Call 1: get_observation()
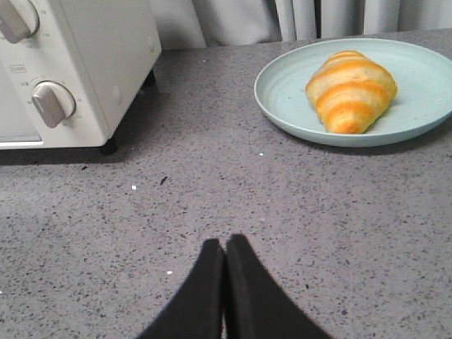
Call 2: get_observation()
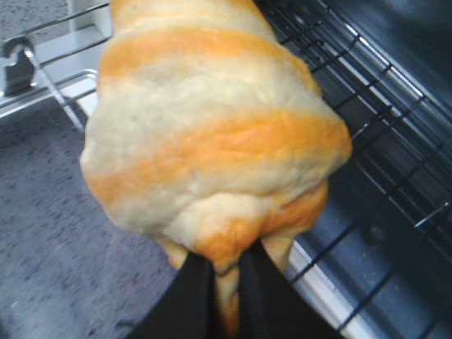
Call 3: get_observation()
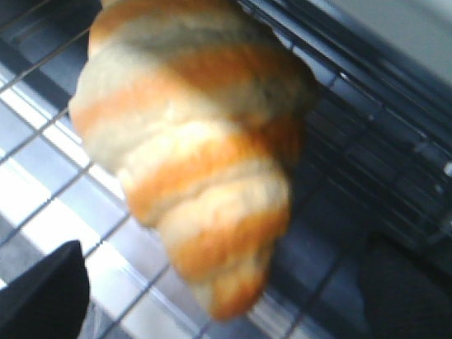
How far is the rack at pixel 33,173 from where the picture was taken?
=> 18.5 centimetres
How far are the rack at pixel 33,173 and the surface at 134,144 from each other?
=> 8.1 centimetres
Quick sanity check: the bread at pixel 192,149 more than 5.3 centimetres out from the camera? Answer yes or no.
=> Yes
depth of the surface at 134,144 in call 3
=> 12.9 centimetres
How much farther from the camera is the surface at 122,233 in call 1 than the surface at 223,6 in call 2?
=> 19.5 centimetres
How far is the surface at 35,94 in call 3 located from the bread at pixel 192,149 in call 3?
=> 11.5 centimetres
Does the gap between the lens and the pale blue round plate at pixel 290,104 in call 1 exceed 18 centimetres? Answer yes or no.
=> Yes
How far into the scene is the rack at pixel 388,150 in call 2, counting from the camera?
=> 28.2 centimetres
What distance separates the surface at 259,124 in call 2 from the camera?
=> 11.3 centimetres
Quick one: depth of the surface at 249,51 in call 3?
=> 14.2 centimetres
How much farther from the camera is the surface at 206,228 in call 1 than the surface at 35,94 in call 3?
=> 11.7 centimetres
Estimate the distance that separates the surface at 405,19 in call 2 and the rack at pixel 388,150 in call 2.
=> 8.7 centimetres
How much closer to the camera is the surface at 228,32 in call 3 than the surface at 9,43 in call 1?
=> 17.9 centimetres
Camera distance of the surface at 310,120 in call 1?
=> 40.5 centimetres
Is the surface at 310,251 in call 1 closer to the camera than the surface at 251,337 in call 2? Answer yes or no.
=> No
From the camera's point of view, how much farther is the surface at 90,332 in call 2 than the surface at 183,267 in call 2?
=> 11.0 centimetres
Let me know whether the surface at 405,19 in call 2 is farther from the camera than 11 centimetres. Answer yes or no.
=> Yes
